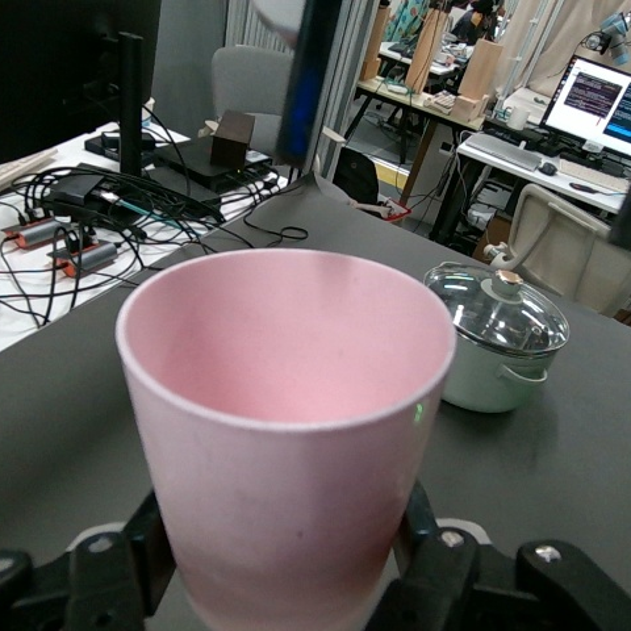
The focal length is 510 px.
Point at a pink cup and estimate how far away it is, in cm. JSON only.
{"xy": [287, 368], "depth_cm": 14.9}
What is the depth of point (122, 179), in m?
0.975
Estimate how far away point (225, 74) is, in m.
2.040
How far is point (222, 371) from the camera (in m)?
0.142
